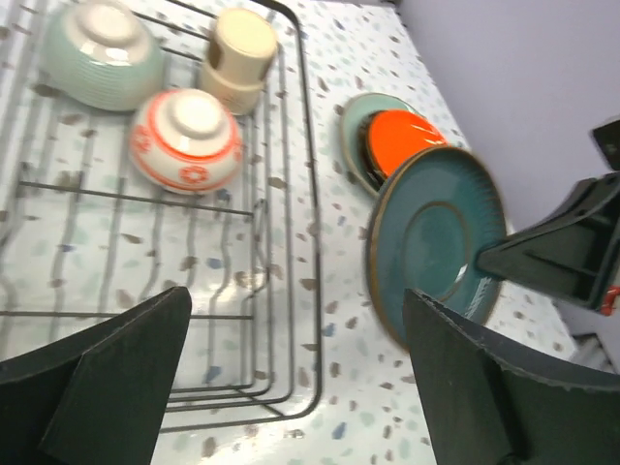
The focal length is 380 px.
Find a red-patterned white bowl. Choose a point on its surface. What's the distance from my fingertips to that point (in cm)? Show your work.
Where the fingertips would meet: pixel (295, 298), depth ~ 14.8 cm
Red-patterned white bowl: pixel (186, 138), depth ~ 34.0 cm
Ahead = object depth - fingertip depth = 34.0 - 14.8 = 19.2 cm
Right of the fingertips ~ -10.9 cm
Down from the fingertips ~ -11.2 cm
Straight-line distance = sqrt(ahead**2 + right**2 + down**2) = sqrt(19.2**2 + (-10.9)**2 + (-11.2)**2) = 24.8 cm
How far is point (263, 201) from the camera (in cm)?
44.1
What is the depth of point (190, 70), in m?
0.456
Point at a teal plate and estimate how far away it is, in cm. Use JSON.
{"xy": [438, 212], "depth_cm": 26.1}
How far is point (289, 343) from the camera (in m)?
0.395
